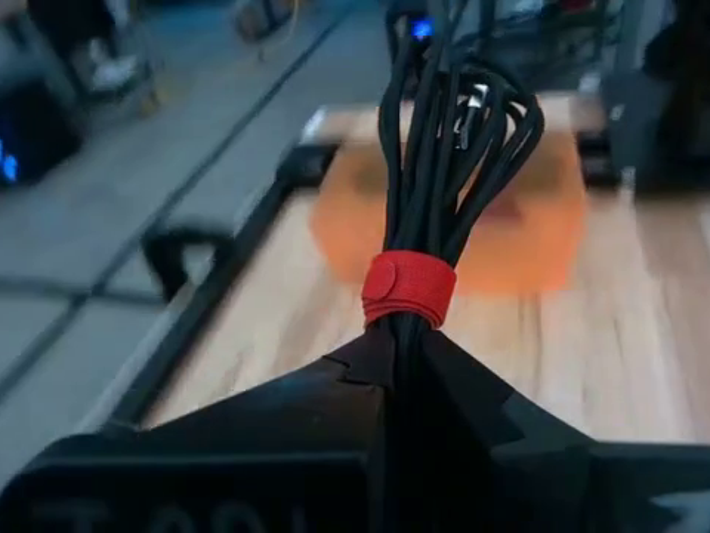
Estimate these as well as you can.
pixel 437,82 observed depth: 0.12 m
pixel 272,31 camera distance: 3.84 m
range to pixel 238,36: 4.01 m
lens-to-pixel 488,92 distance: 0.13 m
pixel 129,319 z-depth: 1.68 m
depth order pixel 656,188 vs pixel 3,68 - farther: pixel 3,68
